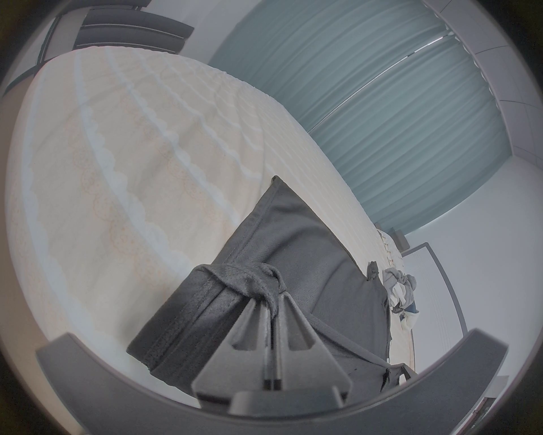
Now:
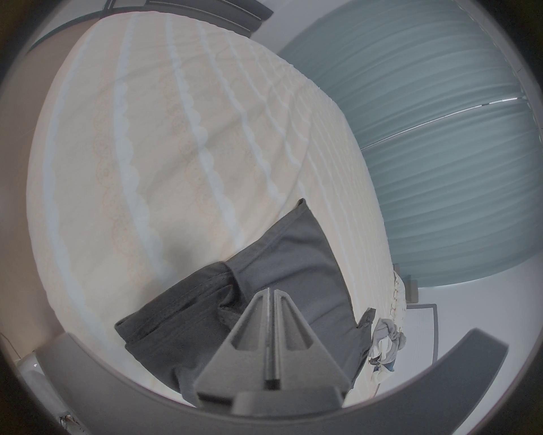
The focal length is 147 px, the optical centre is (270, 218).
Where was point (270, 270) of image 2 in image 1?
[273, 237]
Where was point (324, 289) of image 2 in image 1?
[324, 247]
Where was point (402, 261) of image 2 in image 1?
[380, 218]
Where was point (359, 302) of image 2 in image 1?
[358, 257]
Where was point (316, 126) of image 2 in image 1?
[263, 119]
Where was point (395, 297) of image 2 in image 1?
[387, 250]
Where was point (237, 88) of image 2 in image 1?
[187, 97]
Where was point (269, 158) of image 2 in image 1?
[234, 148]
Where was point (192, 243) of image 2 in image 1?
[194, 227]
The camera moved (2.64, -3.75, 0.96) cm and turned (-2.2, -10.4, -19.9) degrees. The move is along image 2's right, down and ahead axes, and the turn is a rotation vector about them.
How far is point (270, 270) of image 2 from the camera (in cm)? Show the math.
Same point in image 1: (273, 237)
Lens distortion: small
Without the rotation = (273, 237) rotated by (2.2, 10.4, 19.9) degrees = (294, 236)
Disparity in y = 236 - 270 = -34 px
Pixels from centre = 236 - 218 = 18 px
Depth = (focal length × move down - pixels from centre × move ahead) / disparity = (147 × (-3.75) - 18 × 0.96) / (-34) = (-551.25 - 17.28) / (-34) = -568.53 / (-34) = 16.7 cm
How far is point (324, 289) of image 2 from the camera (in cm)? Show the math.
Same point in image 1: (324, 247)
Lens distortion: too large to triangulate
Depth ≈ 22.1 cm
